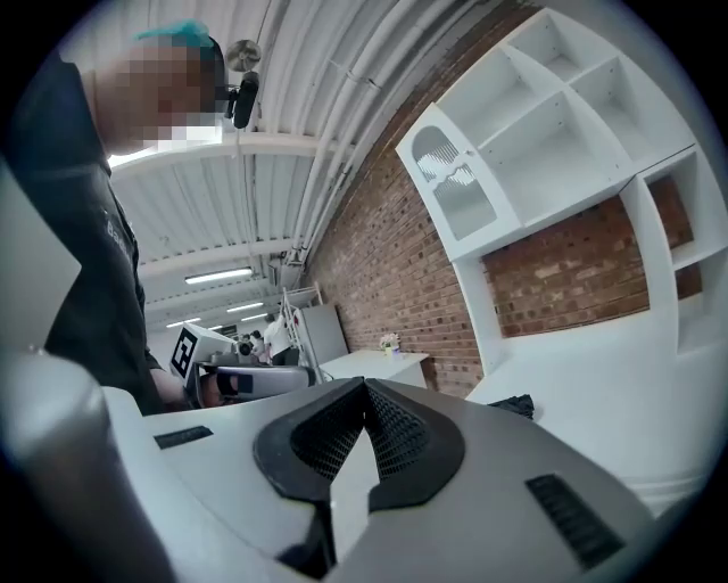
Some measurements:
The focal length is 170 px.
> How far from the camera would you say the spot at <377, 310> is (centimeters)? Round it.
approximately 174 cm
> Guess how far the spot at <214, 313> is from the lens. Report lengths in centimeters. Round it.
approximately 396 cm
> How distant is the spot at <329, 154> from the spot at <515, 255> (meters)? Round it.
approximately 1.62 m
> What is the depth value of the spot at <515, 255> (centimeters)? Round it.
approximately 65 cm
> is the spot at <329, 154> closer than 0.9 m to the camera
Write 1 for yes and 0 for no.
0
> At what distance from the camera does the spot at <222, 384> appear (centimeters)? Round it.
approximately 14 cm
